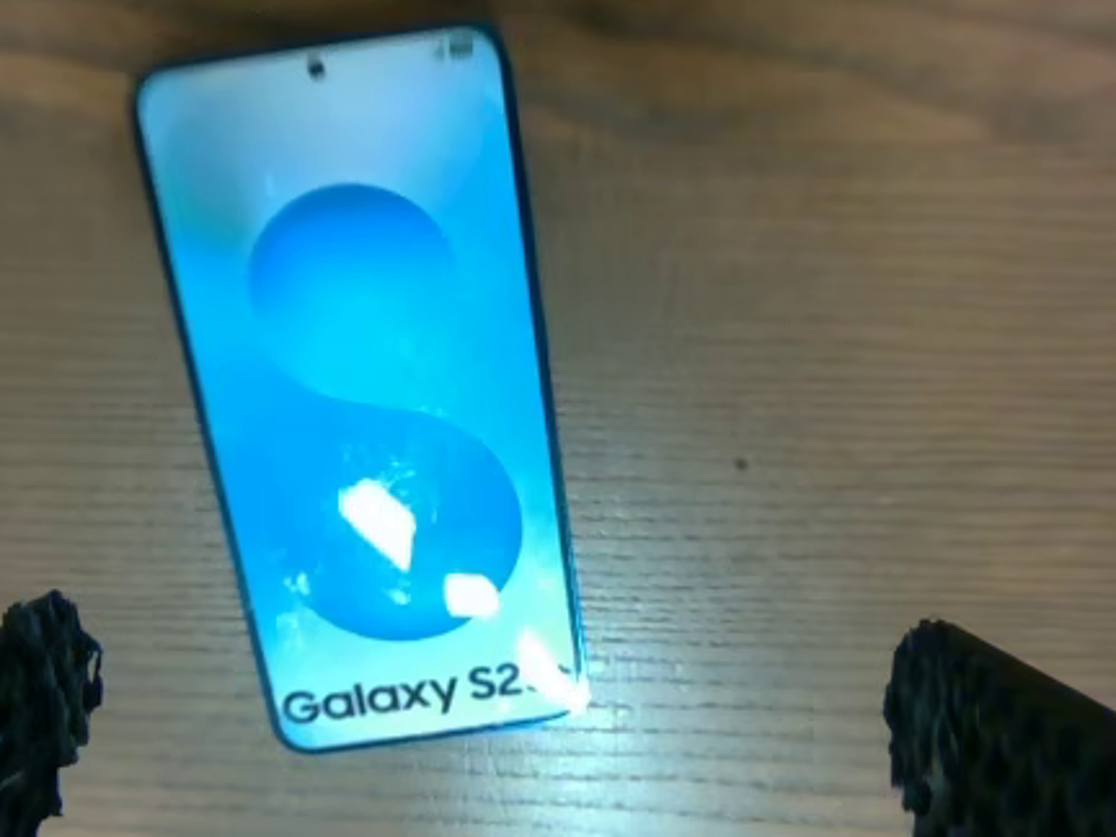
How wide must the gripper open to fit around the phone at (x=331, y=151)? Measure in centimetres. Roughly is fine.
I'd estimate 7 centimetres.

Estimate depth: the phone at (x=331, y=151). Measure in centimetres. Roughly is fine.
I'd estimate 16 centimetres.

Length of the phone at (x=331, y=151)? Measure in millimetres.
Roughly 154 millimetres.

